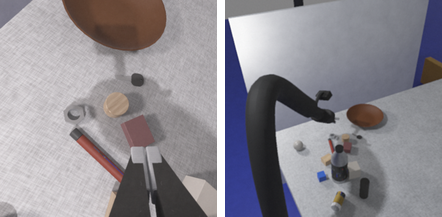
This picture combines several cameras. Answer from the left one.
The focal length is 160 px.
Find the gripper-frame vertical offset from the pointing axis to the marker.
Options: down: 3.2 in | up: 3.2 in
down: 3.2 in
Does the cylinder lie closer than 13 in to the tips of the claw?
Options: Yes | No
Yes
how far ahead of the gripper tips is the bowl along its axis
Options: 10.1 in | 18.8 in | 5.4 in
10.1 in
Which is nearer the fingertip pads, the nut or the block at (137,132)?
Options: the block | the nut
the block
